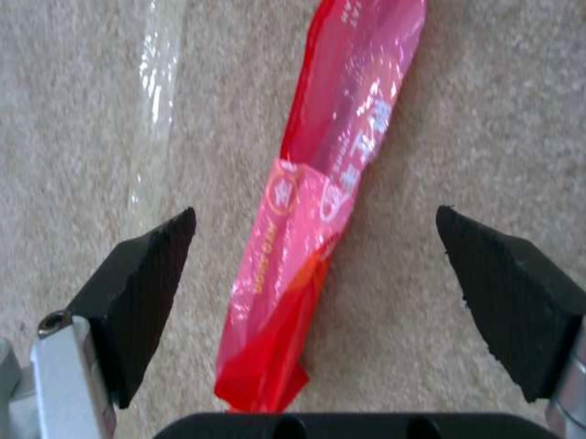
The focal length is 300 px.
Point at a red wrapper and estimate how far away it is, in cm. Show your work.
Location: (317, 200)
Opposite edges: (267, 184), (351, 212)
Apparent size = sqrt((351 - 267)**2 + (212 - 184)**2) = 89 px
Physical size ~ 4.6 cm
Distance = focal length * physical size / apparent size = 300 * 4.6 / 89 = 15.5 cm
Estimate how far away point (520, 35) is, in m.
0.129
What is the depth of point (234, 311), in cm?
16.0
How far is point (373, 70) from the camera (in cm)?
14.5
